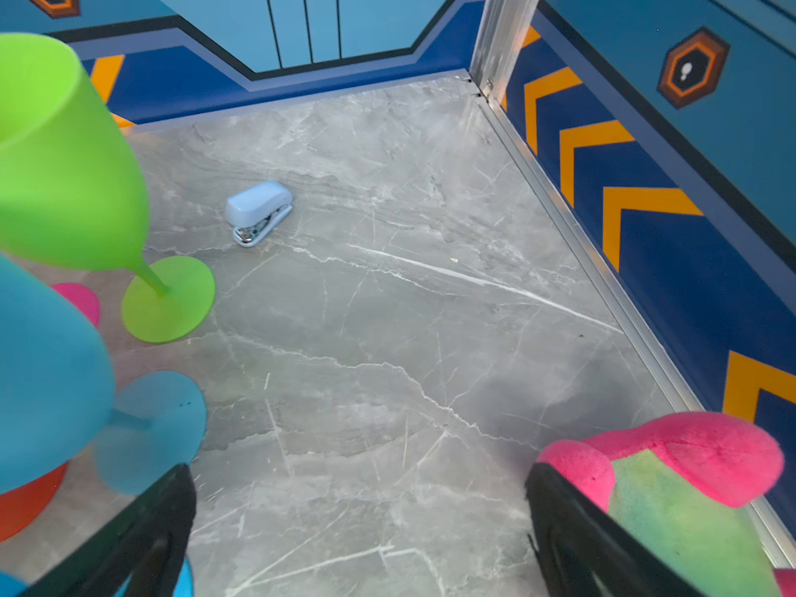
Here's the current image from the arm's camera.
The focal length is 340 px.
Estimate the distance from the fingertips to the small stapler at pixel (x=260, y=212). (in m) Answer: Around 0.236 metres to the small stapler at pixel (x=260, y=212).
